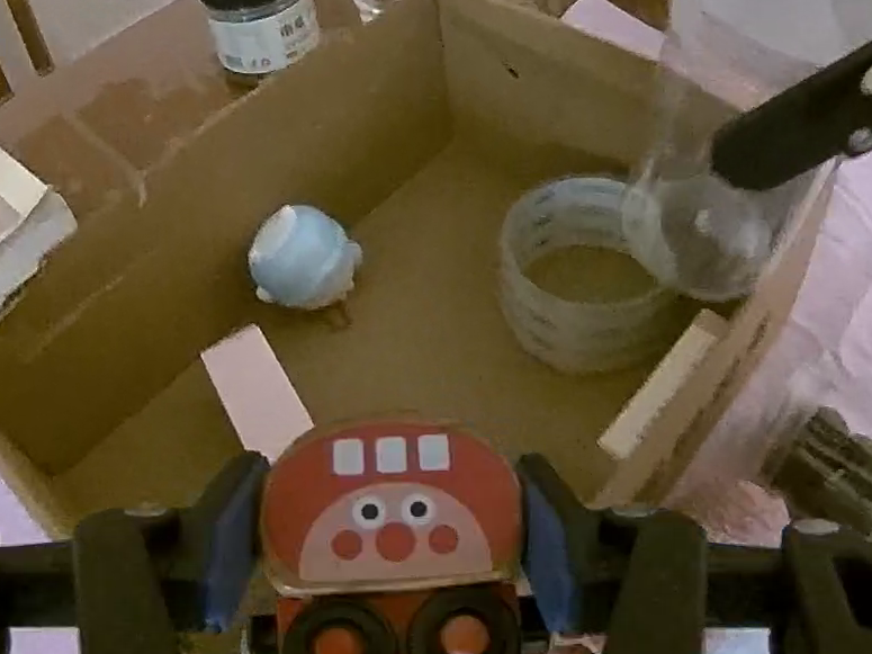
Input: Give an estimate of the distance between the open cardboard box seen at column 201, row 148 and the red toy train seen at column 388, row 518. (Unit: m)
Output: 0.248 m.
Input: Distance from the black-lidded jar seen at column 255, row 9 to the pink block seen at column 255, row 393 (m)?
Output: 0.269 m.
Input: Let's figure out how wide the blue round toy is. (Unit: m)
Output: 0.050 m.
